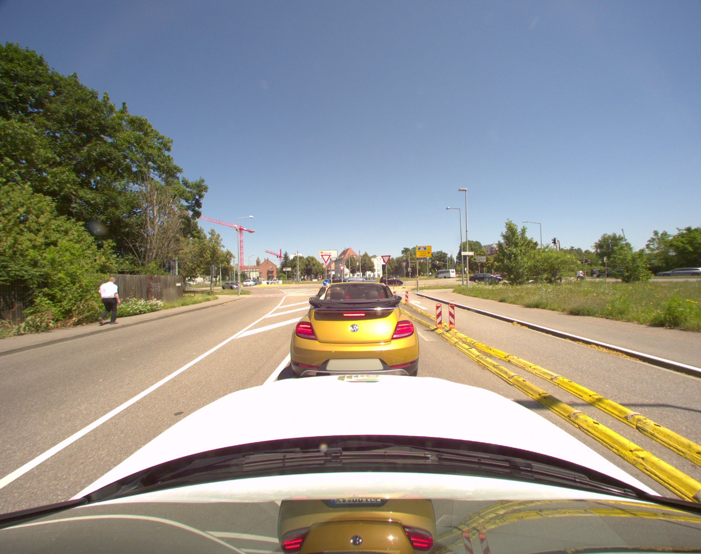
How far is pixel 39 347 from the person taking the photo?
7.02m

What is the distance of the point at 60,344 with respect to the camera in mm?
7398

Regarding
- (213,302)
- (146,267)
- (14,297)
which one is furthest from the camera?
(213,302)

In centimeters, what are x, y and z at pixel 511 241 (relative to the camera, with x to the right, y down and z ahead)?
(1397, -299, 2356)

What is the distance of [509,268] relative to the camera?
77.0 ft

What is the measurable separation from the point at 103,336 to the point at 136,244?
12.7 metres

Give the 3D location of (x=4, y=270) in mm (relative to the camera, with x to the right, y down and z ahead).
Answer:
(-11094, -159, 8292)

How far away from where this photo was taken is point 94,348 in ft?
21.8

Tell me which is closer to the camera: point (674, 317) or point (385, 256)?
point (674, 317)

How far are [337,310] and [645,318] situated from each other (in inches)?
335

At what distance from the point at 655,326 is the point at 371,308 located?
774 cm

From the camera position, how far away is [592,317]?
7.87 meters

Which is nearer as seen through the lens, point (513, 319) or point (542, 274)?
point (513, 319)

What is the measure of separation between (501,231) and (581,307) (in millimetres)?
17326

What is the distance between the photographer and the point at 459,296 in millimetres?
17134

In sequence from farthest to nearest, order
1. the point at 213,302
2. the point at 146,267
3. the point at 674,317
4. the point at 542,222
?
1. the point at 542,222
2. the point at 213,302
3. the point at 146,267
4. the point at 674,317

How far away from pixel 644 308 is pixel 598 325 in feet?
6.80

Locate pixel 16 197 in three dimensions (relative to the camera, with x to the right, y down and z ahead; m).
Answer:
(-14.06, -3.20, 10.87)

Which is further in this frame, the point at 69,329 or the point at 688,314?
the point at 69,329

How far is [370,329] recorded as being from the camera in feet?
11.1

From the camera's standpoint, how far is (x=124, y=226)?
16.3m

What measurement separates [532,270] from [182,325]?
2571cm

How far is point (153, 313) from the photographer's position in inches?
539
